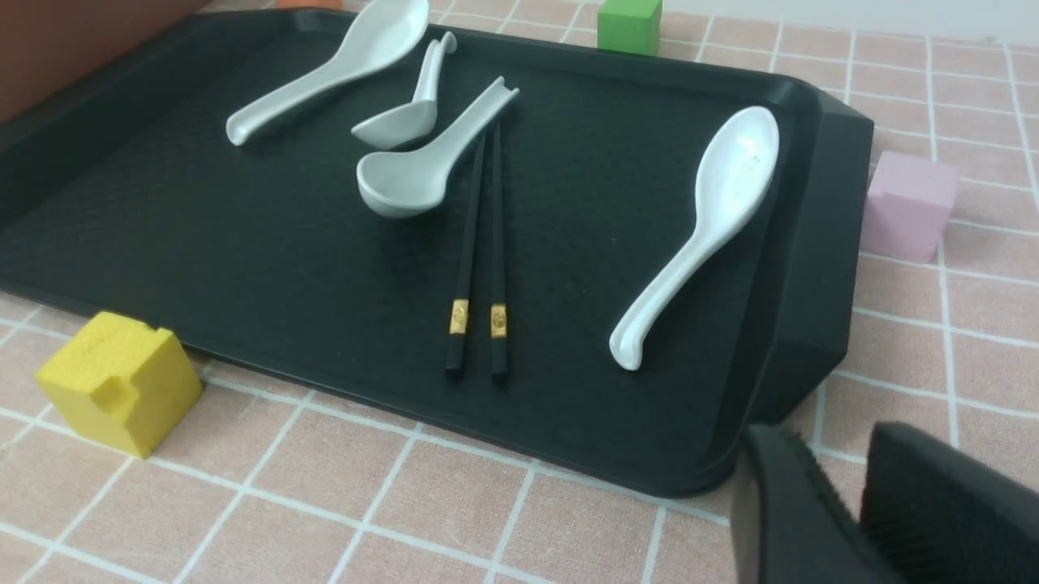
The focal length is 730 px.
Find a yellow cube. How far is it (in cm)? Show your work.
Pixel: (121, 388)
Endpoints: (74, 431), (173, 333)
Size in pixels = sqrt((173 - 74)^2 + (431 - 333)^2) = 139 px
Actual size ≈ 5.4 cm
Depth = focal length * actual size / size in pixels = 730 * 5.4 / 139 = 28.4 cm
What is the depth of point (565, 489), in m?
0.26
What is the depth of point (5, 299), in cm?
34.4
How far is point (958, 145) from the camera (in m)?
0.40
